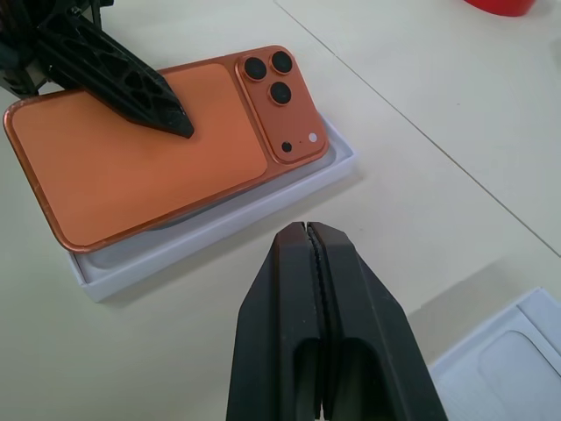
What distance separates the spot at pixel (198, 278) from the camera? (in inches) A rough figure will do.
The camera is 7 inches from the spot at pixel (198, 278).
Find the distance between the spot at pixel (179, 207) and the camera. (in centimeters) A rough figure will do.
Depth: 17 centimeters.
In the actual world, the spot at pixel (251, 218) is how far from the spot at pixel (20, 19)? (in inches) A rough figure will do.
They're about 5 inches apart.
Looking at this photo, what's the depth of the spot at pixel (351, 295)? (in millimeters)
65 millimeters.
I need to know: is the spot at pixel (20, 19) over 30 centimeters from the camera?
no
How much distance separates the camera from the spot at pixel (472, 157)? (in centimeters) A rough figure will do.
Close to 27 centimeters.
